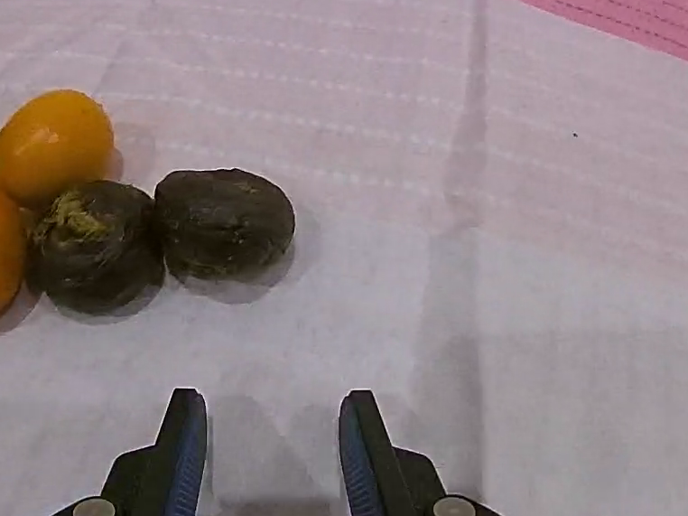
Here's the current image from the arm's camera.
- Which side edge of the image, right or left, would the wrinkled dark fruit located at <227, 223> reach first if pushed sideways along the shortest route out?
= left
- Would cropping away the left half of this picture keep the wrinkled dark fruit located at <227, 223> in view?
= no
